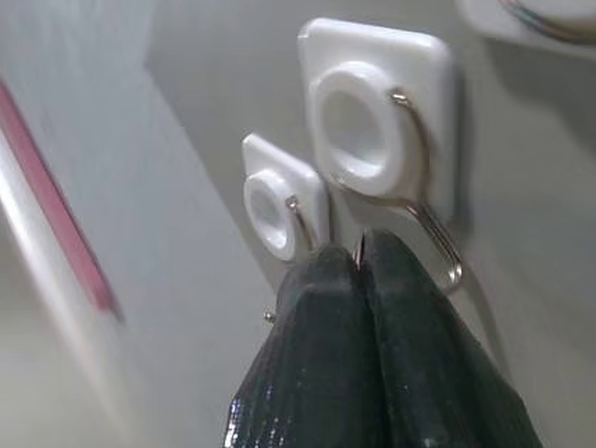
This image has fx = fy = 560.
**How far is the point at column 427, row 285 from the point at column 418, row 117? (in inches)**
1.5 inches.

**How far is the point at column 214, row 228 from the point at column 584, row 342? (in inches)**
6.7 inches.

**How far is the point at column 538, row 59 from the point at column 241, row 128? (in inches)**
4.6 inches.

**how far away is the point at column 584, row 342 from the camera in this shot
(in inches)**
3.8 inches.

